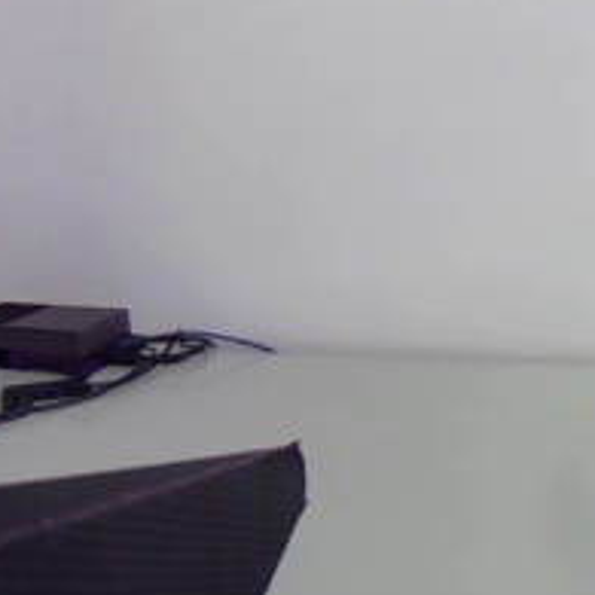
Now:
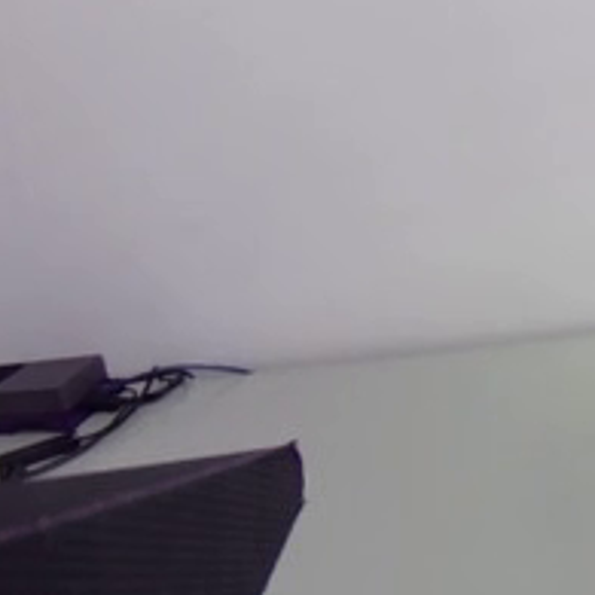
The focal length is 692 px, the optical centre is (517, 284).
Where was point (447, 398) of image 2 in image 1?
[468, 402]
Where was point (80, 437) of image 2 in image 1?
[92, 384]
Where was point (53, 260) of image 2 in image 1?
[93, 209]
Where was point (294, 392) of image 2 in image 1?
[314, 380]
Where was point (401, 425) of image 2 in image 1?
[419, 421]
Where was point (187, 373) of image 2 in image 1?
[210, 342]
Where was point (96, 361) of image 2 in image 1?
[120, 314]
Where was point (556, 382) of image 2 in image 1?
[581, 404]
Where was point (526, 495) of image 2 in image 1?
[538, 504]
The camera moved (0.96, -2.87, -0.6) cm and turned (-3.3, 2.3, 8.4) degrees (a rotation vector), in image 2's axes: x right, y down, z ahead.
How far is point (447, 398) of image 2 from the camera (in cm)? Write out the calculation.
Same point in image 1: (468, 402)
Lens distortion: small
With the camera's turn undone = (468, 402) rotated by (3.3, -2.3, -8.4) degrees = (455, 370)
Parallax in y = 370 - 398 = -28 px
Pixels from centre = 370 - 284 = 86 px
Depth = (focal length · move down - pixels from centre · move ahead) / parallax = (692 · (-2.87) - 86 · (-0.6)) / (-28) = (-1986.04 - (-51.6)) / (-28) = -1934.44 / (-28) = 69.1 cm
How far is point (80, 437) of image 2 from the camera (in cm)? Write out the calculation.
Same point in image 1: (92, 384)
Lens distortion: too large to triangulate
Depth ≈ 63.9 cm
